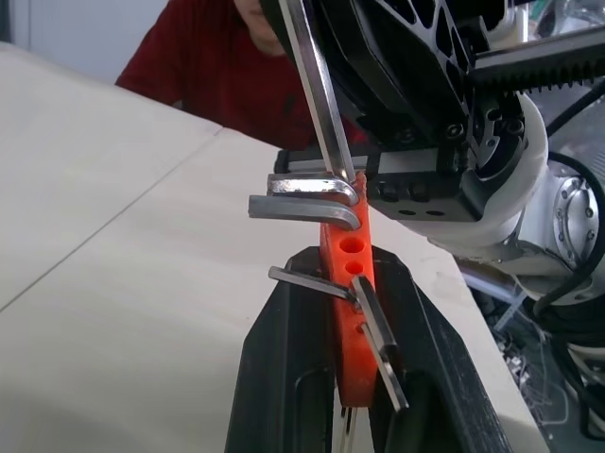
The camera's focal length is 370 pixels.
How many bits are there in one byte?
Eight bits
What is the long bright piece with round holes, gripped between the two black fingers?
It is a holder for a set of hex keys.
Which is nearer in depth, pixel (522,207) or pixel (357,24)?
pixel (357,24)
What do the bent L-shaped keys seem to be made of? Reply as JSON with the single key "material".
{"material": "metal"}
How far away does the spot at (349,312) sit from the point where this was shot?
6.5 cm
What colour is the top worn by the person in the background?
The person's top is dark red.
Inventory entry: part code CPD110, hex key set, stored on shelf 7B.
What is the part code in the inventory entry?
The part code is CPD110.
